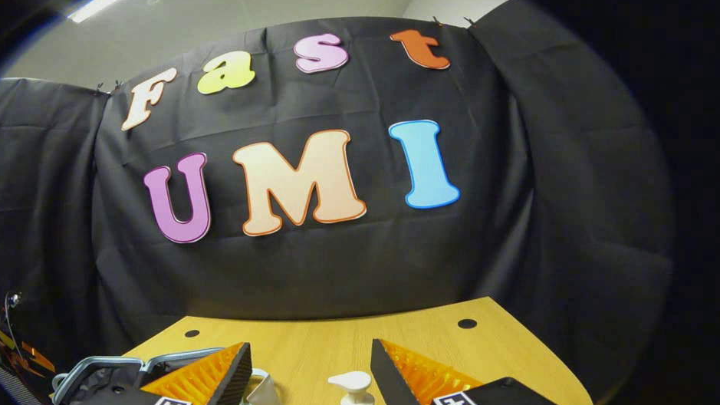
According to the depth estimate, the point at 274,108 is 0.757 meters from the camera.
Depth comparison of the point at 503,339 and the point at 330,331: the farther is the point at 330,331.
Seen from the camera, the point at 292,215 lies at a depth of 0.693 meters.
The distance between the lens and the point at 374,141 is 0.751 meters.
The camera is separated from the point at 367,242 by 0.695 meters.
